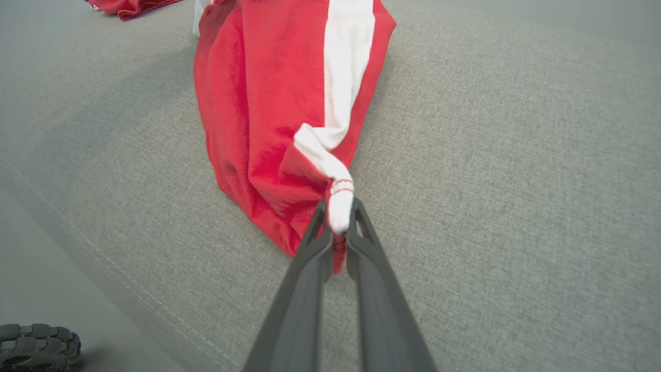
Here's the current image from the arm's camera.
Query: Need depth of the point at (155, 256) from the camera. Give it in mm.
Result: 154 mm
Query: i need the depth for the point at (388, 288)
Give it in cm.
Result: 6.3 cm
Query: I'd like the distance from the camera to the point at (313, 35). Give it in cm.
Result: 14.4 cm
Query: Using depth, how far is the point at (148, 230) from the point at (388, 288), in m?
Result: 0.164 m
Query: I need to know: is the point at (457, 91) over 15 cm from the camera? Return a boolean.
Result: true
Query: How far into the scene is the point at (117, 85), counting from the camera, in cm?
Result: 23.7 cm
